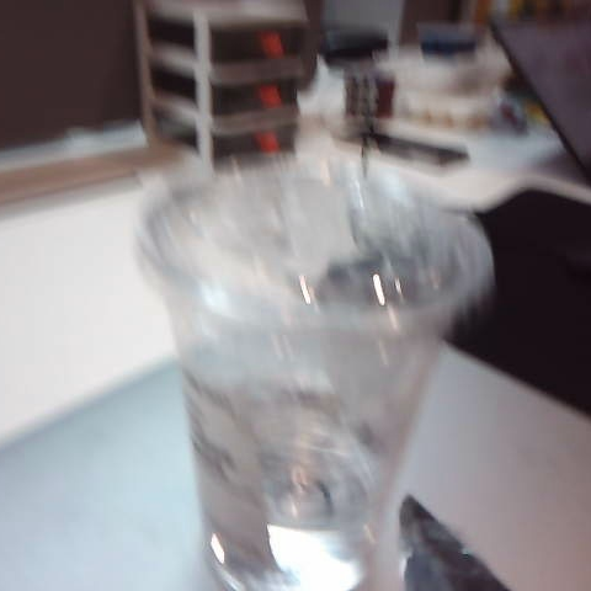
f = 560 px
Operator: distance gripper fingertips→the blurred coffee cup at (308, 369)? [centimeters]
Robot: 5.1 cm
